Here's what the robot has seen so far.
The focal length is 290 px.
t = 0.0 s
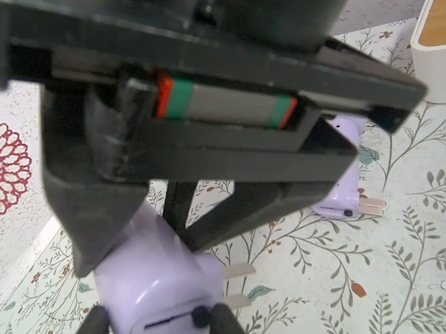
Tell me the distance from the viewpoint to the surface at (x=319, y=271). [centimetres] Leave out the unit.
27.1
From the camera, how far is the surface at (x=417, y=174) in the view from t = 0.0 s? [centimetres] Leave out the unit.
28.8
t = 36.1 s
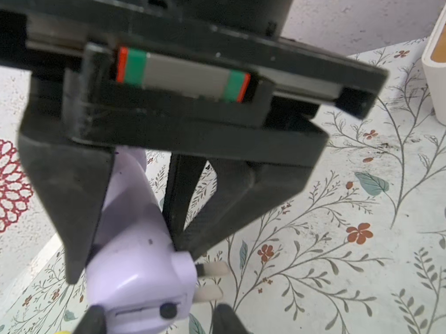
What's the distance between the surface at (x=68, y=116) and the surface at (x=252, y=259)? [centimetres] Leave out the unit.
25.1
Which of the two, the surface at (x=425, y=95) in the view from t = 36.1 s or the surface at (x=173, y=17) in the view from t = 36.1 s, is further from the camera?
surface at (x=425, y=95) in the view from t = 36.1 s
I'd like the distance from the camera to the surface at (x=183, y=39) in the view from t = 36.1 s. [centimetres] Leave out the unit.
5.7
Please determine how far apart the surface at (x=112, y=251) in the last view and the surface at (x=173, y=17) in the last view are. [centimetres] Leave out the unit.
7.4
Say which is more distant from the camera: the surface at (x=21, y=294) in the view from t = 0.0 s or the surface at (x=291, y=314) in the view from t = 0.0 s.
surface at (x=21, y=294) in the view from t = 0.0 s
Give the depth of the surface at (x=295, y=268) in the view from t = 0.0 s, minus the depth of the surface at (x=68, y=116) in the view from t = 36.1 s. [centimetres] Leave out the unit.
22.3
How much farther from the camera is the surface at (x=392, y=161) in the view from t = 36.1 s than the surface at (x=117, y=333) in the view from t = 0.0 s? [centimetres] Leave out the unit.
19.8
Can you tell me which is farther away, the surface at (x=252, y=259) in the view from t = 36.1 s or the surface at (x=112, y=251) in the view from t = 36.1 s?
surface at (x=252, y=259) in the view from t = 36.1 s
